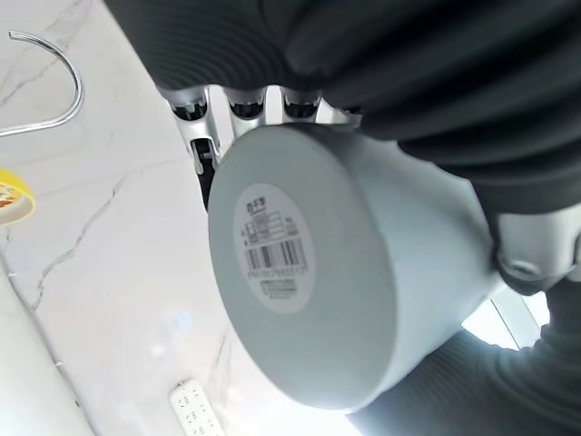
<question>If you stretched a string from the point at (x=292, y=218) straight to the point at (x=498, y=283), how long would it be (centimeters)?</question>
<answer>I get 8.4 centimetres.</answer>
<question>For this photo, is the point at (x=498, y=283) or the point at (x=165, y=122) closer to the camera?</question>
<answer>Looks like the point at (x=498, y=283).</answer>
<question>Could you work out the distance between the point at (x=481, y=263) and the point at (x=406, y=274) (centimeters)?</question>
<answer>4.0 centimetres or so.</answer>
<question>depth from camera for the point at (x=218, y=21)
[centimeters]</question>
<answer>Maybe 5.9 centimetres.</answer>
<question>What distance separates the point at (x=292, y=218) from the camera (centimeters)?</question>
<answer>That's 8.8 centimetres.</answer>
